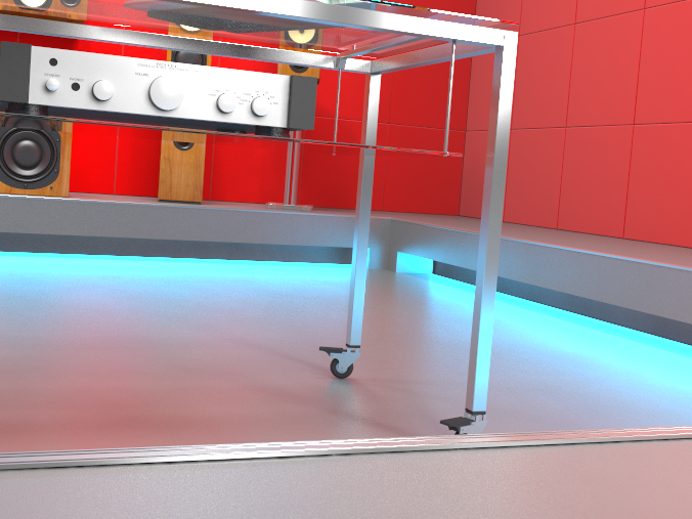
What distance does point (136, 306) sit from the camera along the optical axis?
2705 millimetres

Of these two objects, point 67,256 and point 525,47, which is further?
point 525,47

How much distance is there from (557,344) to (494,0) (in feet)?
9.86

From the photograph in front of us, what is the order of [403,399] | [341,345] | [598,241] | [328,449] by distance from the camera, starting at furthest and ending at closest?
[598,241] > [341,345] > [403,399] > [328,449]

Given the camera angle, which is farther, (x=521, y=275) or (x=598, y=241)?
(x=598, y=241)

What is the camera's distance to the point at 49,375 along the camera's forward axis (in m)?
1.79

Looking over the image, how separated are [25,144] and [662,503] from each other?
3726mm

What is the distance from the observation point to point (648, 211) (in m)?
3.85

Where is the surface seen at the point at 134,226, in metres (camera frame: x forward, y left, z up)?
(3.91, 0.91, 0.14)

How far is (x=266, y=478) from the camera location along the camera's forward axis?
540 millimetres

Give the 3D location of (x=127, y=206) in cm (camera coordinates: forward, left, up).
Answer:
(389, 94, 23)

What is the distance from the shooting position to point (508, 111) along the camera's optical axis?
1.41 meters

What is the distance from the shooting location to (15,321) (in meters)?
2.32

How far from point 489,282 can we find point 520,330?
1426 mm

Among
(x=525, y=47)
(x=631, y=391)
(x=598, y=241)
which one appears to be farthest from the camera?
(x=525, y=47)

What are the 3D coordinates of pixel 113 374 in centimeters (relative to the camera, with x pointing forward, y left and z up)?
(184, 47, -23)

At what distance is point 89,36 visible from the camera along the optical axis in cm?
167

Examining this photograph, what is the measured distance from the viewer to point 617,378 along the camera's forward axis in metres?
2.18

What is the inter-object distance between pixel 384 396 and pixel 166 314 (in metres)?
0.98

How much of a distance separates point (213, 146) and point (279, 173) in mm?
395

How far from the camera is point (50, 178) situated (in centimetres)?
393

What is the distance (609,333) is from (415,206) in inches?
97.5

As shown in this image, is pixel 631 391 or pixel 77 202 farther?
pixel 77 202
